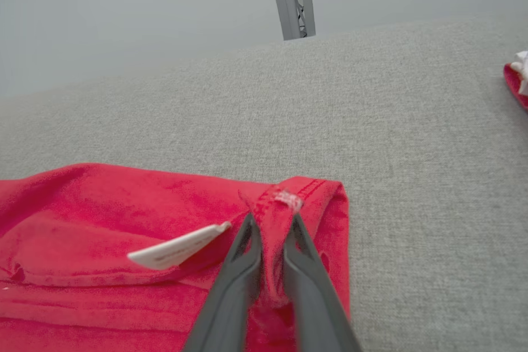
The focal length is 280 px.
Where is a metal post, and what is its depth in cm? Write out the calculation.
Pixel: (292, 1)
Opposite edges: (276, 4), (312, 0)
Span in the image = sqrt((312 - 276)^2 + (4 - 0)^2) = 36 px
True span: about 6.9 cm
Distance = focal length * true span / span in the image = 280 * 6.9 / 36 = 53.7 cm
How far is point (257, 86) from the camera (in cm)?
24.4
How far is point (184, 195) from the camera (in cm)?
14.6
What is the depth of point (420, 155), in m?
0.156
